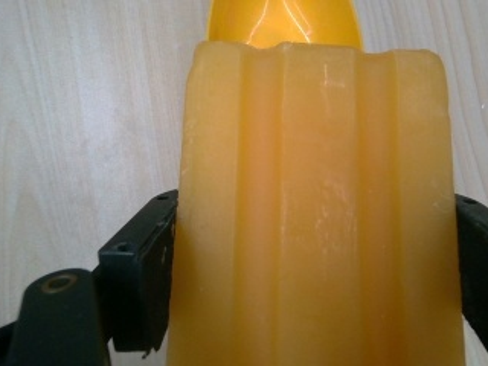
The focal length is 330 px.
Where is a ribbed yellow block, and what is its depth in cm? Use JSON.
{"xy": [316, 278], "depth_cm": 7.5}
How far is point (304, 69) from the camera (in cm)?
8.2
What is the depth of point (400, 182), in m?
0.079
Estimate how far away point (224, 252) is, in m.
0.077
